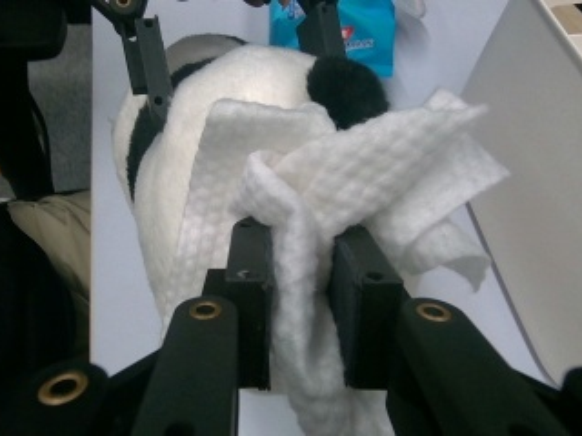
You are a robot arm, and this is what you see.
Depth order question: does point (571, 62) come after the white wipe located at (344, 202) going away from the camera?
Yes
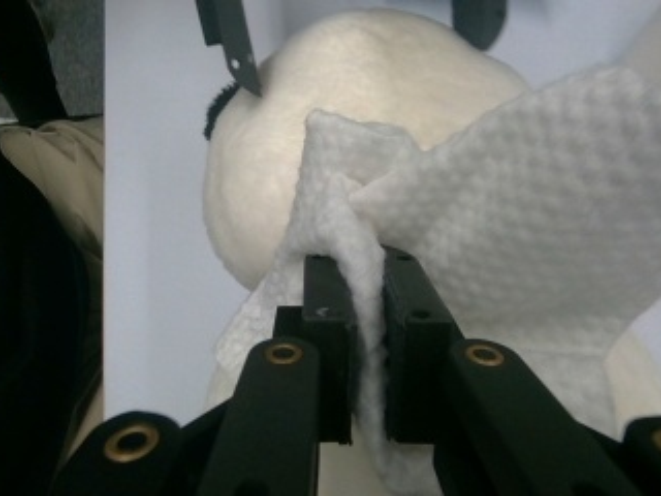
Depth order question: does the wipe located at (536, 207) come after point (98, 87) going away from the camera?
No
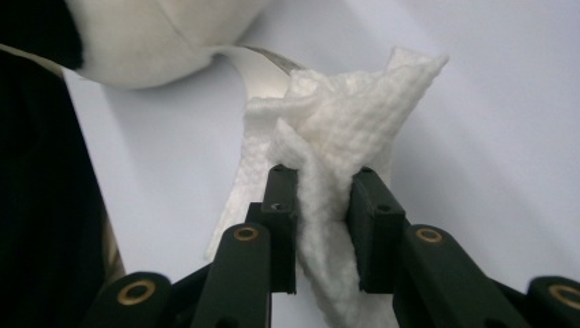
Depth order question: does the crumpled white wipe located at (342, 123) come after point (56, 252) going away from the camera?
No
